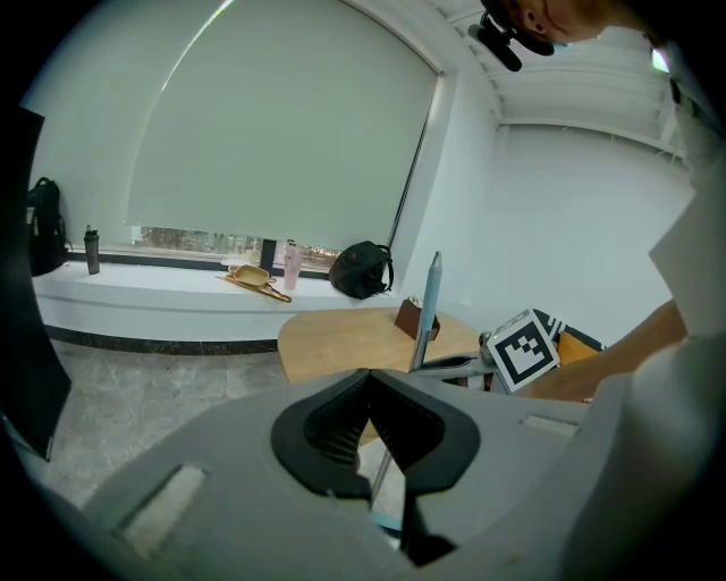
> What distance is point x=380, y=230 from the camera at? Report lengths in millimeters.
Close to 1290 millimeters.
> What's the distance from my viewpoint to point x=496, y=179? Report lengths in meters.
Roughly 1.492 meters.
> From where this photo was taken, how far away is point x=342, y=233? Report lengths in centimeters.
111.8 centimeters from the camera.
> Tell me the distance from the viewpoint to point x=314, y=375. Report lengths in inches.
It's 13.9 inches away.
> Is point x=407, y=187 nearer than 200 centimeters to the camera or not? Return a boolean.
true
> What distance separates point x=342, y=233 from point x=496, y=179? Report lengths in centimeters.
190.5 centimeters
